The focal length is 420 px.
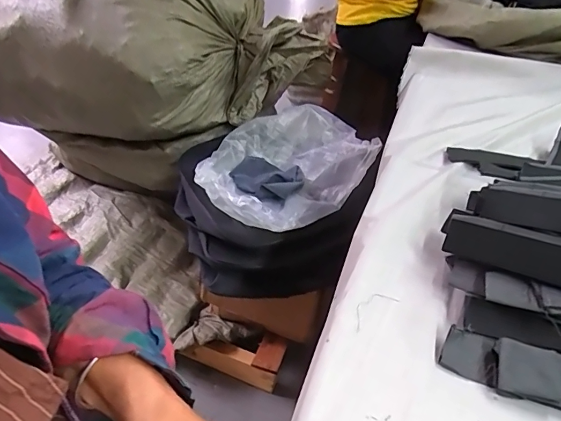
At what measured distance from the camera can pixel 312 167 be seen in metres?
1.031

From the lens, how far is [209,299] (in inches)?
42.66

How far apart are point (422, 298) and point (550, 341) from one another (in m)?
0.119

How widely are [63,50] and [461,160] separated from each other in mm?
930

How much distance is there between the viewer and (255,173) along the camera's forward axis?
1.019 meters

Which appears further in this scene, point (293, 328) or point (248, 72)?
point (248, 72)

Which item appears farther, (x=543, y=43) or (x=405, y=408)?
(x=543, y=43)

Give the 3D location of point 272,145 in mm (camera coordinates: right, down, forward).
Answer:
(-20, -166, 1089)

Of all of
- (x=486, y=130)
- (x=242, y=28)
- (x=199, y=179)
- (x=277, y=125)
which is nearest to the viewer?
(x=486, y=130)

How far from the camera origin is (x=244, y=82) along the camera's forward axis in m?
1.184

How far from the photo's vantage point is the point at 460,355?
401 mm

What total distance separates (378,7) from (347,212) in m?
0.804

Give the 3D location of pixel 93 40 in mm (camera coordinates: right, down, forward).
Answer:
(-442, -401, 1004)

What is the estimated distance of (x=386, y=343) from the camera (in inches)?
16.16

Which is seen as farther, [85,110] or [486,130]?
[85,110]

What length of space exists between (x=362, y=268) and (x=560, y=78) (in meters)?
0.904

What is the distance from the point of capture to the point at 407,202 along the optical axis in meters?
0.601

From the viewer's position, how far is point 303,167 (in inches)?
41.48

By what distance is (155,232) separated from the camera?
143.4 centimetres

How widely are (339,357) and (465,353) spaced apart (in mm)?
120

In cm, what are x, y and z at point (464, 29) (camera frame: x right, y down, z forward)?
(48.8, -48.1, 112.8)

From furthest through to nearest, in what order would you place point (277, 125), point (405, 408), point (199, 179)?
point (277, 125) → point (199, 179) → point (405, 408)

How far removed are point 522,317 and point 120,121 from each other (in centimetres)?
99.3
